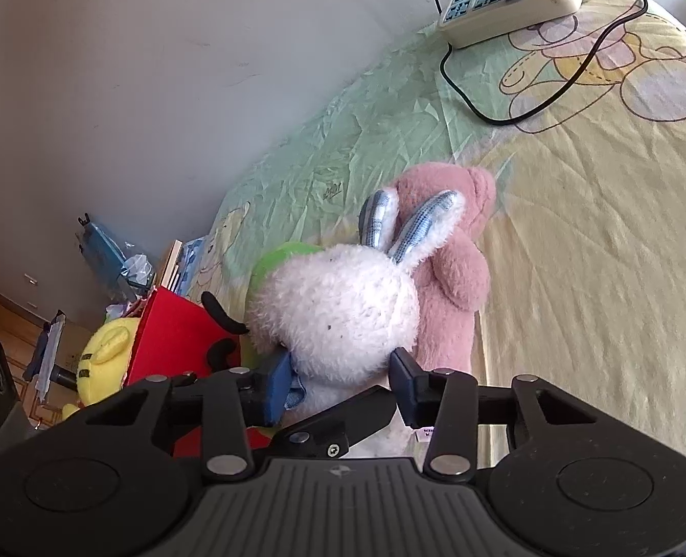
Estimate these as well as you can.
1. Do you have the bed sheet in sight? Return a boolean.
True
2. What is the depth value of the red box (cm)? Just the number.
26.0
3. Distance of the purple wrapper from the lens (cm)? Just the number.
Not in view.
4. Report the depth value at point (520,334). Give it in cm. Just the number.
18.1
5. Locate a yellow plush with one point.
(105,353)
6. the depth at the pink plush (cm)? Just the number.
18.2
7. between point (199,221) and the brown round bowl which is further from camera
Brown round bowl not found.
